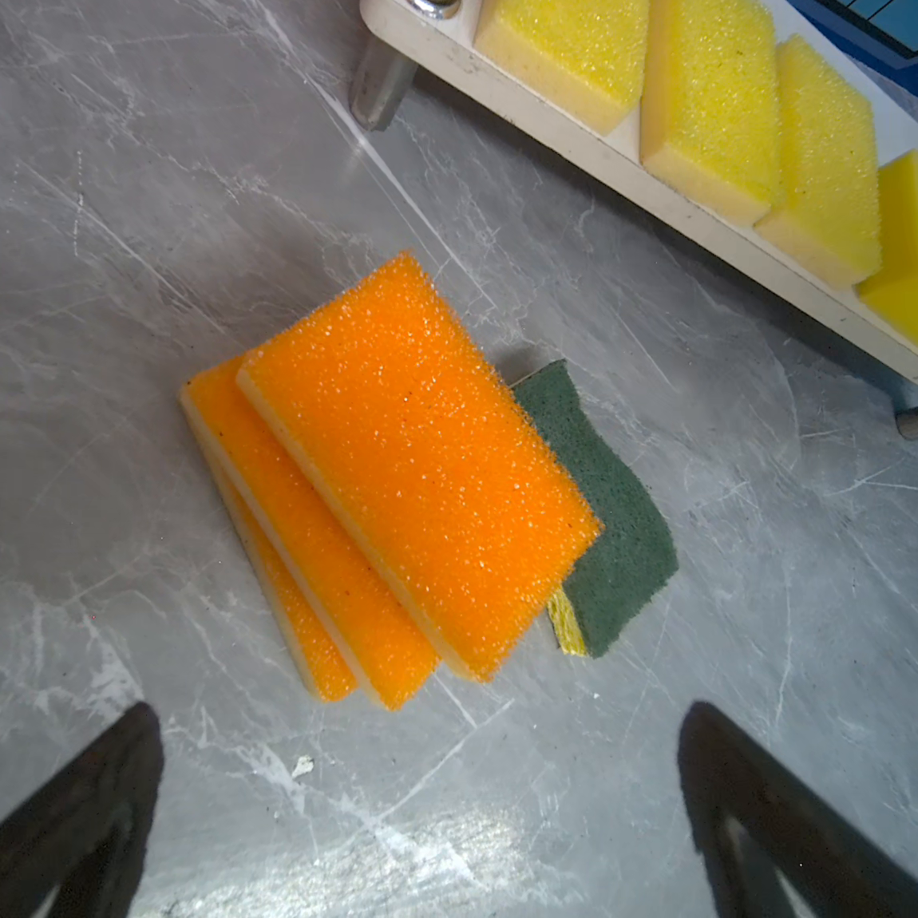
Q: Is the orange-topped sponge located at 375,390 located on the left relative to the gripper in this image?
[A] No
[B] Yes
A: [B]
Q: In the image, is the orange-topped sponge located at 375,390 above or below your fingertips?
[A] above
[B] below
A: [A]
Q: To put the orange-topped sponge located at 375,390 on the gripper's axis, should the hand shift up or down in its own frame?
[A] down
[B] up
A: [B]
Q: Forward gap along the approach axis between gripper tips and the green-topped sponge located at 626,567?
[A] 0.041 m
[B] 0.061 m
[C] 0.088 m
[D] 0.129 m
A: [D]
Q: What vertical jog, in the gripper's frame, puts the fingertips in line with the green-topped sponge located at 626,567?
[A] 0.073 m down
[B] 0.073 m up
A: [A]
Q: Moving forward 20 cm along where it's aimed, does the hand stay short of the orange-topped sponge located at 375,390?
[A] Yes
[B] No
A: [B]
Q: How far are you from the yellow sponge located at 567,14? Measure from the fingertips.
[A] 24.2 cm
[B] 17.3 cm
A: [A]
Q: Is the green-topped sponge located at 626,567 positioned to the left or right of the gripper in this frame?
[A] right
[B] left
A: [A]
